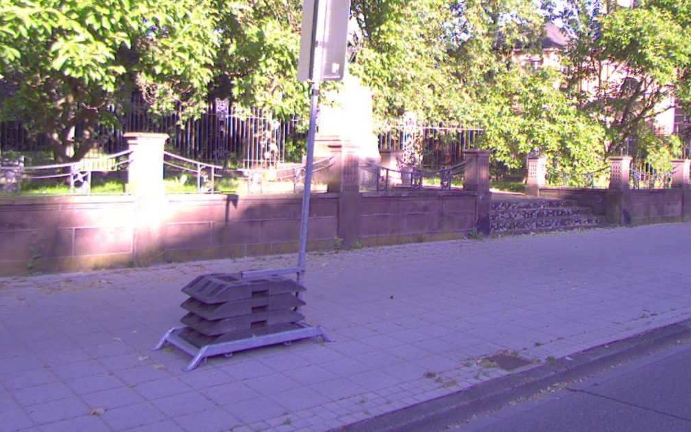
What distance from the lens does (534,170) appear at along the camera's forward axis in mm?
16528

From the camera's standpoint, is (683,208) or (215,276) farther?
(683,208)

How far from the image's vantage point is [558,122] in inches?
737

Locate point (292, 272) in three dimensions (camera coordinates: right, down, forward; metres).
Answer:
(-0.59, 0.61, 7.79)

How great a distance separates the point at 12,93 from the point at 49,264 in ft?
11.5

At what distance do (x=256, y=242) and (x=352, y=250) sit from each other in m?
1.38

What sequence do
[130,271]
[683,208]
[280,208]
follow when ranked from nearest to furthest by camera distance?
[130,271]
[280,208]
[683,208]

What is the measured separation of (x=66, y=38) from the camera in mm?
5983

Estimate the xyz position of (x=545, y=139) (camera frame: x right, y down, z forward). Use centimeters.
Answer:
(555, -204, 1869)

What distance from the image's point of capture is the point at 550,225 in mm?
13106

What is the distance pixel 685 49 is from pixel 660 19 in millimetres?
1294

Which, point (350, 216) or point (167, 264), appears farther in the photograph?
point (350, 216)

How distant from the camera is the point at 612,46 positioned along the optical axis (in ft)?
60.3

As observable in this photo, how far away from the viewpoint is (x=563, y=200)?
15.2 metres

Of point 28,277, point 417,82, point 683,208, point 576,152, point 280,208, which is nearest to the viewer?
point 28,277

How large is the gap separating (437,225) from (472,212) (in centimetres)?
85

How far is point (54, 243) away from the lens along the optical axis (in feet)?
24.5

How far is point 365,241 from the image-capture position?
1015 cm

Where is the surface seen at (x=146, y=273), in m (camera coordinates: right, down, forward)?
(-2.10, 0.58, 7.37)

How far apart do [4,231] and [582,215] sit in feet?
36.7

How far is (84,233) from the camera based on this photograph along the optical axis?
24.9 feet

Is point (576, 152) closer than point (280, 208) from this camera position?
No

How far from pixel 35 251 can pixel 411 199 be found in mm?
5473
